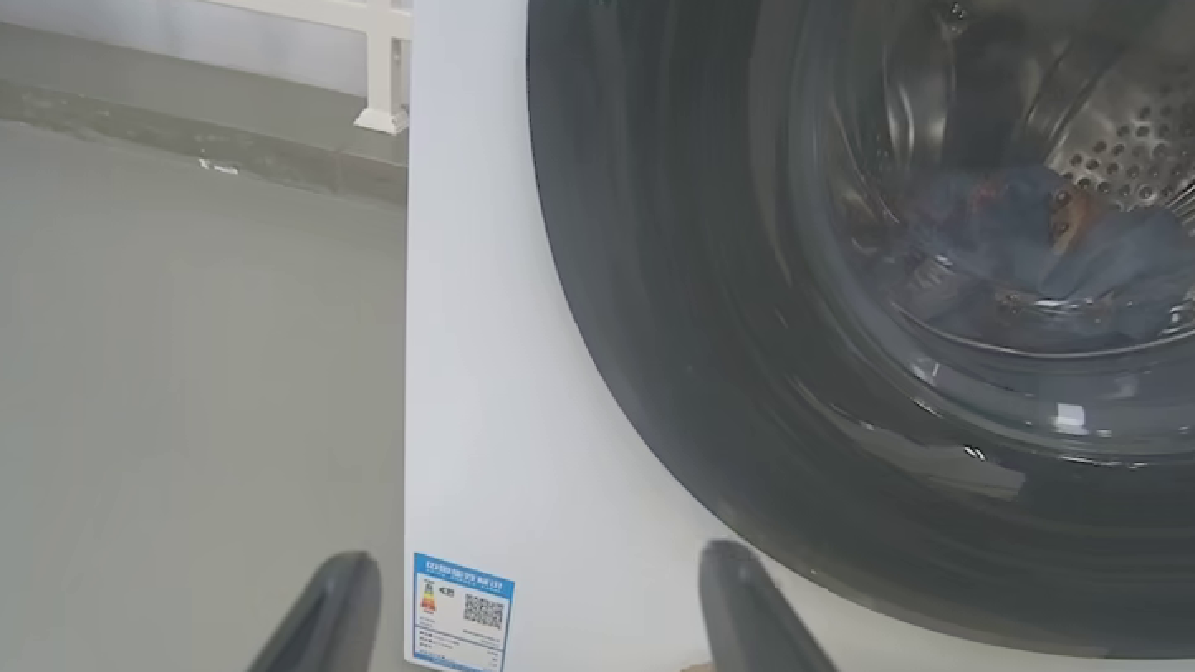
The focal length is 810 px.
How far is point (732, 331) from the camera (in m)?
0.33
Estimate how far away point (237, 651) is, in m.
0.57
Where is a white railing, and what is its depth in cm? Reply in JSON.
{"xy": [374, 14], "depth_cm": 98.6}
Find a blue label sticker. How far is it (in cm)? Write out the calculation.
Position in the image: (464, 596)
Edges: (414, 606), (507, 630)
Size in pixels = √((507 − 414)² + (630 − 606)²) = 96 px
Real size ≈ 6.1 cm
Depth = focal length × real size / size in pixels = 810 × 6.1 / 96 = 51.5 cm
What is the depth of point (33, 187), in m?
1.07
